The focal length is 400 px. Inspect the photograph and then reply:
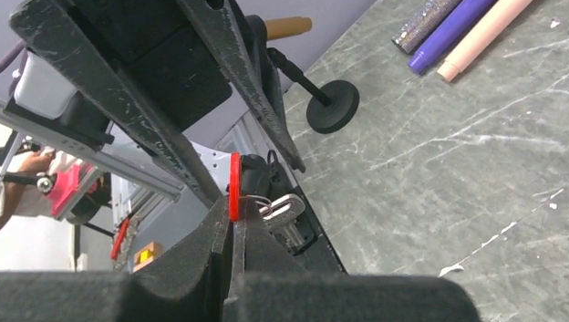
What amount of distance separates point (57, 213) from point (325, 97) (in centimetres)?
118.1

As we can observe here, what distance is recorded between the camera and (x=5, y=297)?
0.100 feet

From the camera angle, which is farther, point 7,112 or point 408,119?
point 408,119

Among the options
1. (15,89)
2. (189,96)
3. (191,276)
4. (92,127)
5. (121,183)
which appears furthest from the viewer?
(121,183)

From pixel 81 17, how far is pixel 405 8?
700 millimetres

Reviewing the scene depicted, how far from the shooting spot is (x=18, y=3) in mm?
625

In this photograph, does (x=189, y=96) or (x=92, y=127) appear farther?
(x=92, y=127)

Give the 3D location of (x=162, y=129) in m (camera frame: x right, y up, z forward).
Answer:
(-0.054, 0.014, 0.172)

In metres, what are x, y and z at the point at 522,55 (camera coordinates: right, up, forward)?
(0.327, 0.147, 0.569)

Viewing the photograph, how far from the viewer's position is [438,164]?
0.58m

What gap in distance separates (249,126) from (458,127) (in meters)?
0.46

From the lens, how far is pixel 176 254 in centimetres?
8.7

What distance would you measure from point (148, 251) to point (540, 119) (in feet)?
2.59

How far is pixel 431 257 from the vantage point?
52.8 cm

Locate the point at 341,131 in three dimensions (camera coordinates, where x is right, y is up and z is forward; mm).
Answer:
(100, 53, 722)

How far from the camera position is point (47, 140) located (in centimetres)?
51.0

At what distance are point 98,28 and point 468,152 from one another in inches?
20.18

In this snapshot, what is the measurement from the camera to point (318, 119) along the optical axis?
29.66 inches

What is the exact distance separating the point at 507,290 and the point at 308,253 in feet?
0.94

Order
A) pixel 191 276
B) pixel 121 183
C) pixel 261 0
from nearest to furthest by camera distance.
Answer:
pixel 191 276, pixel 261 0, pixel 121 183

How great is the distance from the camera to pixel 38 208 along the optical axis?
4.804ft

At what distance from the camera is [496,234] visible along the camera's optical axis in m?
0.49

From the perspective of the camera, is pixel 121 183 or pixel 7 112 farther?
pixel 121 183
